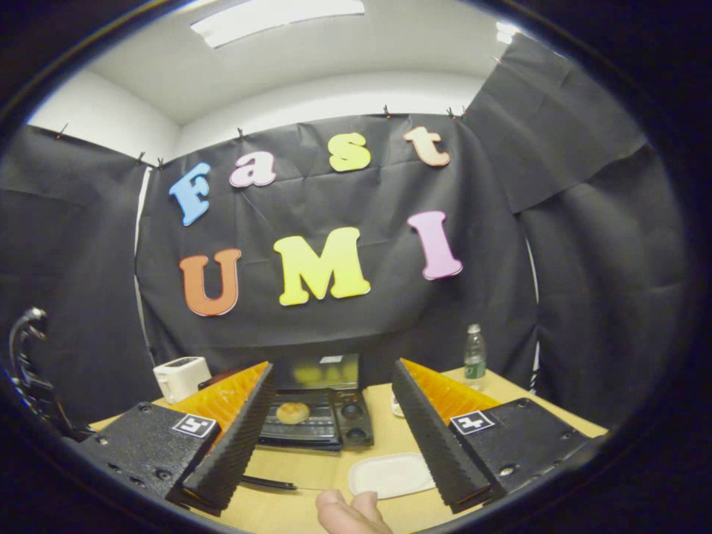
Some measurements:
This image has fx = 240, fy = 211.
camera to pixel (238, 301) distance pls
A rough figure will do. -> Approximately 86 cm.
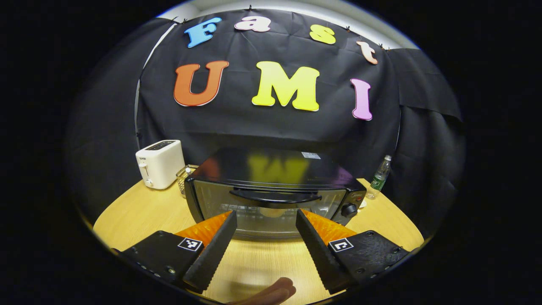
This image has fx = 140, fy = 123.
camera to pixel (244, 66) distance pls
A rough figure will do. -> Approximately 50 cm.
